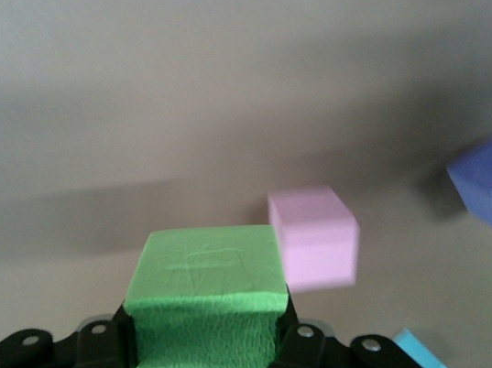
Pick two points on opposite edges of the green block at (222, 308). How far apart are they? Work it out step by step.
True size ≈ 5.7 cm
Opposite edges: (125, 308), (285, 308)
Size in the image = 285 − 125 = 160 px
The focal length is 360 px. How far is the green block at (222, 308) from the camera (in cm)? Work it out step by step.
Depth = focal length × true size ÷ size in the image = 360 × 5.7 ÷ 160 = 12.8 cm
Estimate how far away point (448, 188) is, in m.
0.347
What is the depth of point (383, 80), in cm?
29.8
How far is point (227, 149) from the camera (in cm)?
30.9
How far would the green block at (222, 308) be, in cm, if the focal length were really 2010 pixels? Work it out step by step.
Depth = focal length × true size ÷ size in the image = 2010 × 5.7 ÷ 160 = 71.6 cm
